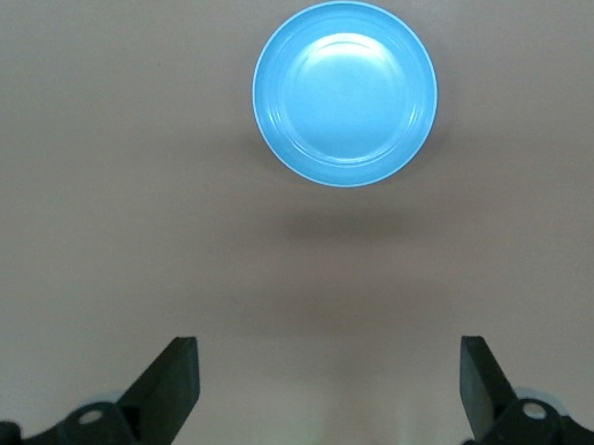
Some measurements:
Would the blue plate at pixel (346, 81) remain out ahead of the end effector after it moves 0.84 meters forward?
Nope
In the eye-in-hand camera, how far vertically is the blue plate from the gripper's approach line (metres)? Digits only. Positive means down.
-0.139
